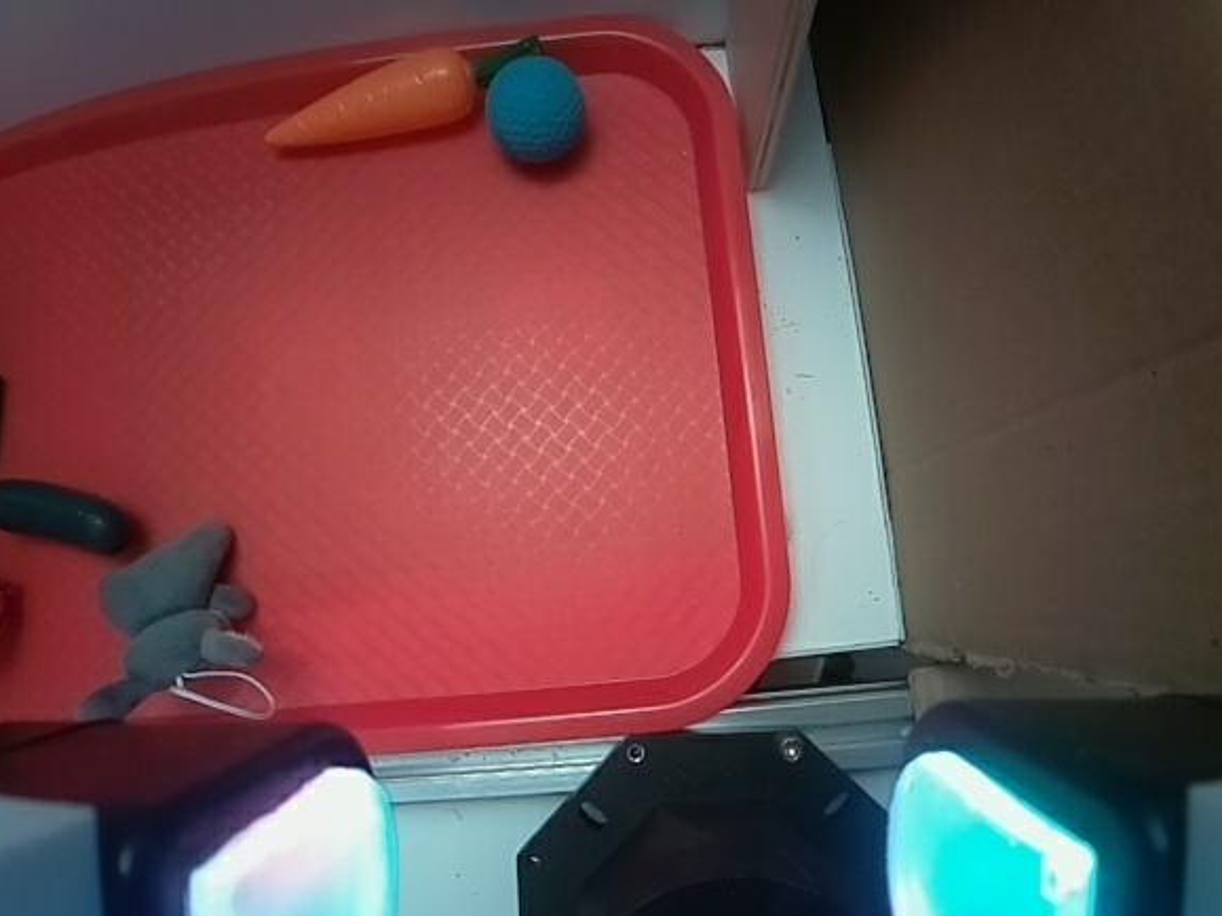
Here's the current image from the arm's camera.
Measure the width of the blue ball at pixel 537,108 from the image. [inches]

About 1.7 inches.

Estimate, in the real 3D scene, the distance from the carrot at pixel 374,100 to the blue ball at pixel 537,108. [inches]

About 2.9 inches.

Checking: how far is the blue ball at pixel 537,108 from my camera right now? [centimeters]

About 27.4 centimeters.

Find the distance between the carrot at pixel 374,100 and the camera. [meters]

About 0.288 meters.

